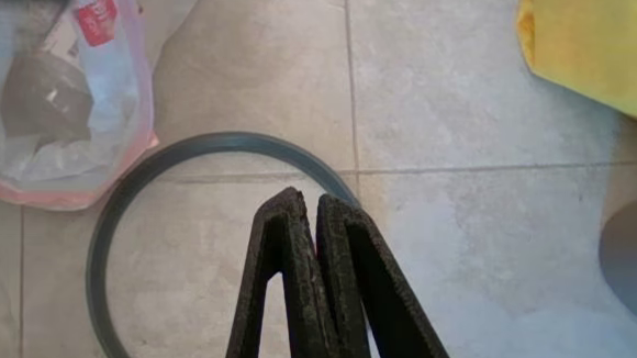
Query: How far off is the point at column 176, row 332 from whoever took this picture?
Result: 61.1cm
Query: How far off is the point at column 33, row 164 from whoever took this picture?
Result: 53.0cm
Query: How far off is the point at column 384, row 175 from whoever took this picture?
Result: 65.1cm
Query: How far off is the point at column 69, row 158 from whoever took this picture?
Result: 53.5cm
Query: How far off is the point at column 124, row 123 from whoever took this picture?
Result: 51.5cm
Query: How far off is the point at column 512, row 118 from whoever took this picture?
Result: 66.9cm
